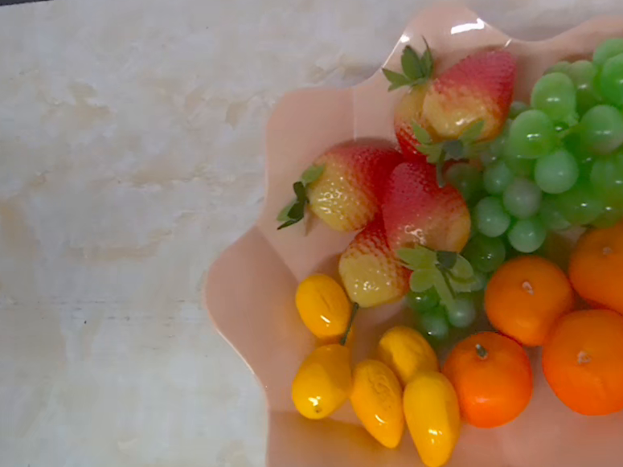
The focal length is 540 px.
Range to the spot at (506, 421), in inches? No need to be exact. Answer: about 9 in
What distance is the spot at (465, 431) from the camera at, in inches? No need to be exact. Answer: about 10 in
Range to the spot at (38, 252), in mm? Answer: about 417 mm
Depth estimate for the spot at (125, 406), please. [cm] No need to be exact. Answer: about 34 cm
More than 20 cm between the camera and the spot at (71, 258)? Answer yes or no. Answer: yes
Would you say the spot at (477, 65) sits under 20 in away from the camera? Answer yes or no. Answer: yes
